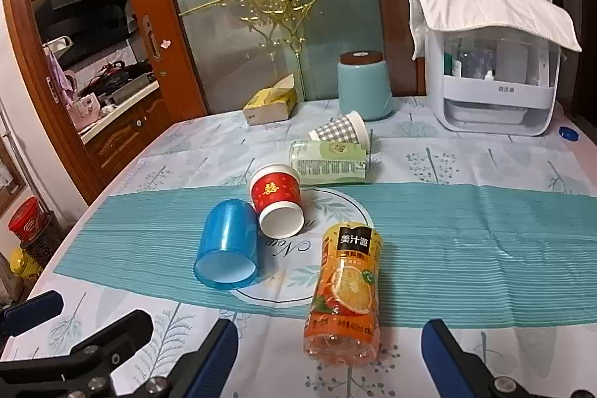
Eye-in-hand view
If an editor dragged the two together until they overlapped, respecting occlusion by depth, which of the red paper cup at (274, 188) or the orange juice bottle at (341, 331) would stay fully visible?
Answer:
the orange juice bottle
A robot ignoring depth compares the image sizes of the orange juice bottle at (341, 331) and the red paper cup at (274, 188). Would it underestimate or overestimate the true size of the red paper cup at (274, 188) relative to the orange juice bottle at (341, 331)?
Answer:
underestimate
